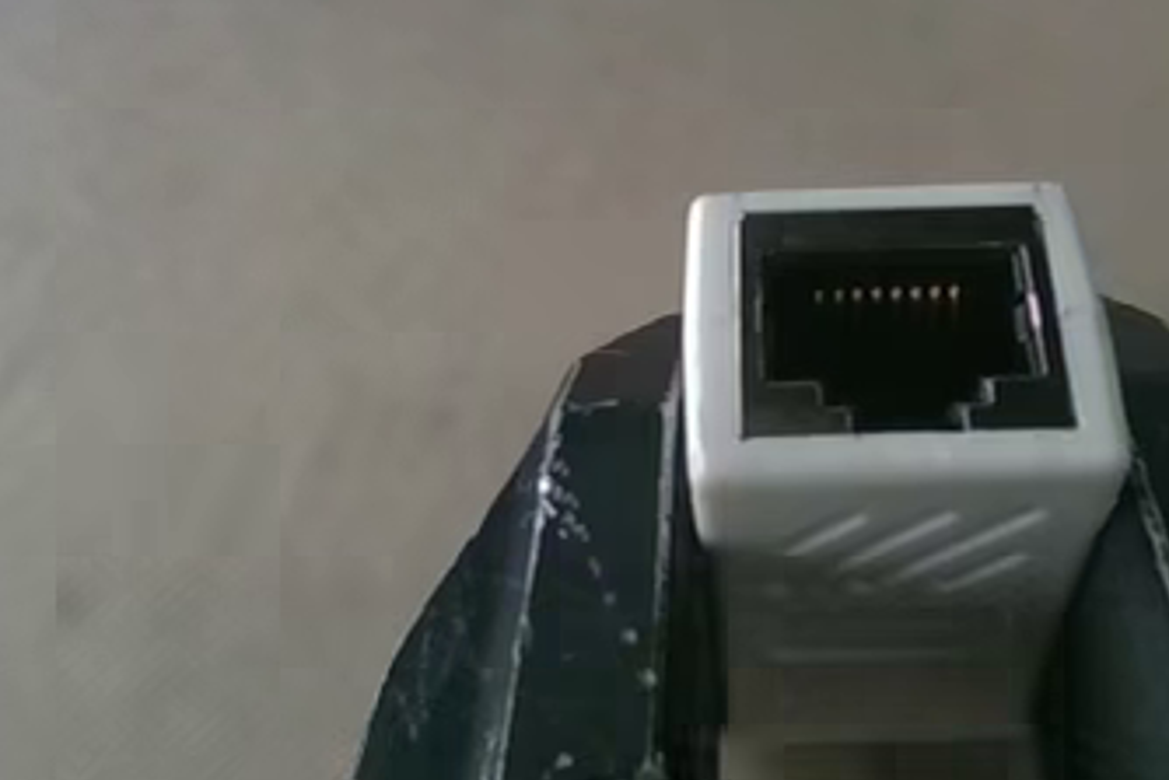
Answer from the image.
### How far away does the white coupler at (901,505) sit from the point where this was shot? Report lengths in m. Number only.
0.069

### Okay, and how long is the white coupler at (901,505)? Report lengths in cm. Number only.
3.2

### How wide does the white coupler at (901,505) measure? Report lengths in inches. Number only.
0.8

